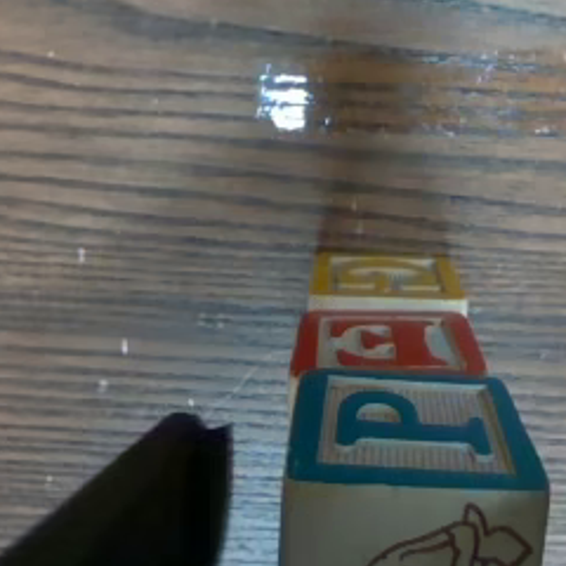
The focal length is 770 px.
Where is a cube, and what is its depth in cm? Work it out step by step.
Location: (413, 512)
Endpoints: (285, 489), (549, 499)
Size in the image = √((549 - 285)² + (499 - 489)²) = 264 px
Actual size ≈ 2.9 cm
Depth = focal length × actual size / size in the image = 770 × 2.9 / 264 = 8.5 cm
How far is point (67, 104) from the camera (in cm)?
16.2
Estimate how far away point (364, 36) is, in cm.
16.1
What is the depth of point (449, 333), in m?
0.13
